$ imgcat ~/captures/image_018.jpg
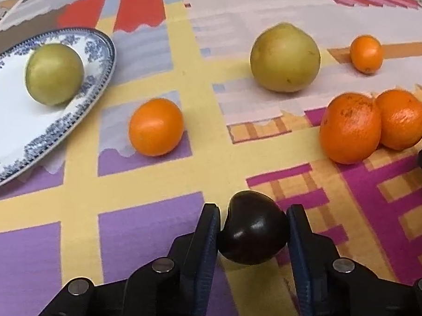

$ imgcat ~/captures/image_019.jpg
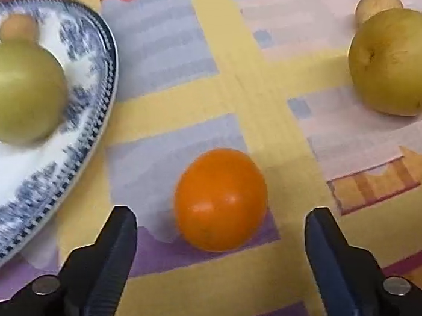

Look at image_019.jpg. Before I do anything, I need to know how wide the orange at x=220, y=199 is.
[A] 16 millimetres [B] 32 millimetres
[B] 32 millimetres
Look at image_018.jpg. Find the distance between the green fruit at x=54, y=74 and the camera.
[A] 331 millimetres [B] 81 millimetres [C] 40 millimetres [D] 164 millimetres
[D] 164 millimetres
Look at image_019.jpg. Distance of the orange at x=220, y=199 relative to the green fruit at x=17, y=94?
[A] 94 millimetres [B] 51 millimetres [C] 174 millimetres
[A] 94 millimetres
